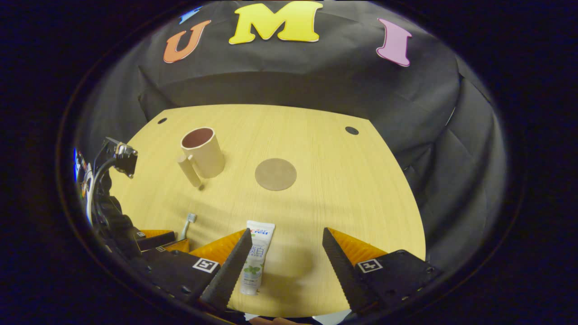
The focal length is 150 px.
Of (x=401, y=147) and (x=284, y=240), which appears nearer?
(x=284, y=240)

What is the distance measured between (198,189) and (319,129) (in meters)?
0.412

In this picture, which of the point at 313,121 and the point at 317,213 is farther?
the point at 313,121

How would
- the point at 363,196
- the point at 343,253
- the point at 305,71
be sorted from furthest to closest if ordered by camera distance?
the point at 305,71 > the point at 363,196 > the point at 343,253

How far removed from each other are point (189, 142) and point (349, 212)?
376mm

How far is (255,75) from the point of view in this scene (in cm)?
46.2

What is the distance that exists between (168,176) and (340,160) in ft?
1.508

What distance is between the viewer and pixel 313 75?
1.456 ft

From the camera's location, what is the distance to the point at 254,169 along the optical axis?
0.320 m

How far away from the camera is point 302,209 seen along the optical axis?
0.860 feet

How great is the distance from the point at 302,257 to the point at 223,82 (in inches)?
28.69

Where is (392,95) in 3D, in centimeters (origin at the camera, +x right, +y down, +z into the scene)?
(43.8, -34.2, 42.6)

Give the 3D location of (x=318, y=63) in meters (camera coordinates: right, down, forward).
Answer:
(0.106, -0.431, 0.397)

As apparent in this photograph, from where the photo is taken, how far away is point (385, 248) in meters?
0.200

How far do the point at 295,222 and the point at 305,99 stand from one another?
530mm

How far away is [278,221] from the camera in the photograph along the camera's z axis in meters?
0.240

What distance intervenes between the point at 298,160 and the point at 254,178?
11.8cm

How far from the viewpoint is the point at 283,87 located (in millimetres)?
503

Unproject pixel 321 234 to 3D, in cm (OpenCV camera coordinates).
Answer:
(5.6, 13.6, 22.8)

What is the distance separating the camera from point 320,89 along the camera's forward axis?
1.620ft

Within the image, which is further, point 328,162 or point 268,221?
point 328,162

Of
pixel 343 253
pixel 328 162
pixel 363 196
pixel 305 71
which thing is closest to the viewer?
pixel 343 253

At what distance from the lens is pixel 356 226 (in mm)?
239
